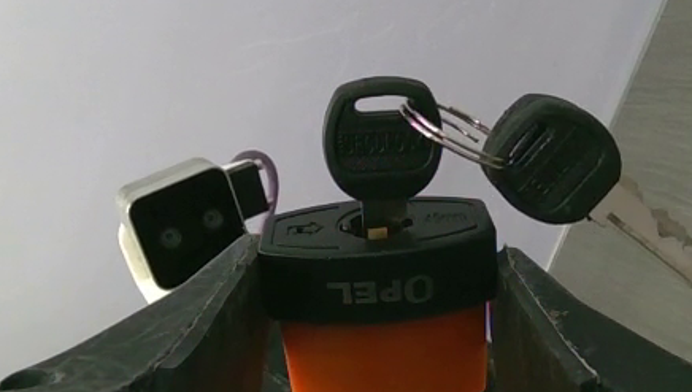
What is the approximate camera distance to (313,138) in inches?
30.25

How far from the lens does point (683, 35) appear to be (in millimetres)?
684

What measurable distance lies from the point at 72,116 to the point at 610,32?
62.3 centimetres

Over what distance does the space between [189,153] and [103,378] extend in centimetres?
68.3

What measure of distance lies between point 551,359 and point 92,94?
699 millimetres

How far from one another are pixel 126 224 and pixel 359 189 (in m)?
0.164

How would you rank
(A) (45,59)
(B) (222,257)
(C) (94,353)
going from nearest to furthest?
(C) (94,353) → (B) (222,257) → (A) (45,59)

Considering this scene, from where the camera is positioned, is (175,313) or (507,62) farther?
(507,62)

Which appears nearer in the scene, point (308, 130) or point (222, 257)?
point (222, 257)

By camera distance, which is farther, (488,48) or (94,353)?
(488,48)

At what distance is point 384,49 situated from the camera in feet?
2.513

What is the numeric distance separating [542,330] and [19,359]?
2.516ft

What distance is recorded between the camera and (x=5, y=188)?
71.4cm

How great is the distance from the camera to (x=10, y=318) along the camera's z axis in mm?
739

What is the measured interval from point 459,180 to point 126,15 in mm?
404

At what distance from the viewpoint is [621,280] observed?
2.115 feet

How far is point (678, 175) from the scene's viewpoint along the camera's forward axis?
619 millimetres

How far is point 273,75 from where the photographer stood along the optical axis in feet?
2.446

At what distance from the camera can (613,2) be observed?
2.666 feet

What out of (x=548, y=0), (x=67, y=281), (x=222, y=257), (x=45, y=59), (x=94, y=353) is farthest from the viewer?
(x=548, y=0)

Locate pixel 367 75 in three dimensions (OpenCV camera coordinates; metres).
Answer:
(0.025, -0.135, 0.767)

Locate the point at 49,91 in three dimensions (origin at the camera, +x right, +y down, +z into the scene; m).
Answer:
(-0.294, -0.105, 0.704)

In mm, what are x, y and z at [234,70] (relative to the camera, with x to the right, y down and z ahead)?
(-117, -133, 736)
